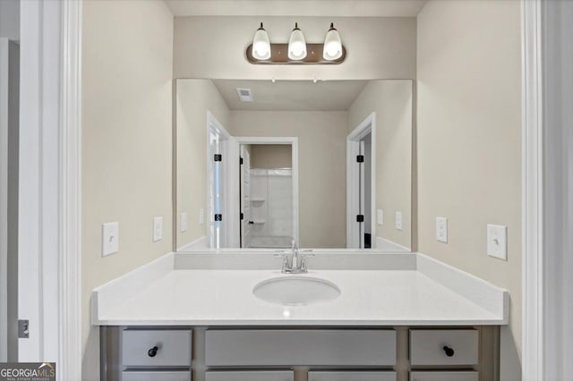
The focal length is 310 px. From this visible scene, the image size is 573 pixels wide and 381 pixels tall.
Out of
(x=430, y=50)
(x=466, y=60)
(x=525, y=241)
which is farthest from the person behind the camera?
(x=430, y=50)

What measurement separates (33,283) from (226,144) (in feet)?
3.68

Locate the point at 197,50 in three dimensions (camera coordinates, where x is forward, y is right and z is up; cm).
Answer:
(175, -51, 80)

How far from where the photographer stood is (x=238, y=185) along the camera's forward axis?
1812 millimetres

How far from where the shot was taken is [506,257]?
1051mm

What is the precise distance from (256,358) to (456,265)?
36.8 inches

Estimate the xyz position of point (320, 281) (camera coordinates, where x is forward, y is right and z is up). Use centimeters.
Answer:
(156, 18, -46)

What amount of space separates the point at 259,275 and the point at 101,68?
3.81ft

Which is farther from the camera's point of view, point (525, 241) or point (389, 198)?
point (389, 198)

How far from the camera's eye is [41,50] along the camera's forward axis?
93 centimetres

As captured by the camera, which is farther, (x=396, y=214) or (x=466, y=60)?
(x=396, y=214)

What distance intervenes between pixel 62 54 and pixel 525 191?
148cm

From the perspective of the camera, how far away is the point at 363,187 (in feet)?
5.87

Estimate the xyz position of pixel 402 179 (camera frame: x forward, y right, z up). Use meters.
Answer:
(1.75, 0.66, 0.06)

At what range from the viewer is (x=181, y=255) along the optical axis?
68.1 inches

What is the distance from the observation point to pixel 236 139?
1.79 metres

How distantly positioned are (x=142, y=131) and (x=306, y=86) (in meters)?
0.93

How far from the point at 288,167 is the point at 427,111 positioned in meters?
0.81

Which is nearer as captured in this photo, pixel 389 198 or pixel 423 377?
pixel 423 377

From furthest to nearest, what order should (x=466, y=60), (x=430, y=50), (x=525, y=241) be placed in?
(x=430, y=50), (x=466, y=60), (x=525, y=241)

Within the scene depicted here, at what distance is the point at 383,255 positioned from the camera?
5.69 feet

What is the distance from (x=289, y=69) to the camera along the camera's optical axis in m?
1.76

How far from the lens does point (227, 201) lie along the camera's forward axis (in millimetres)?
1818
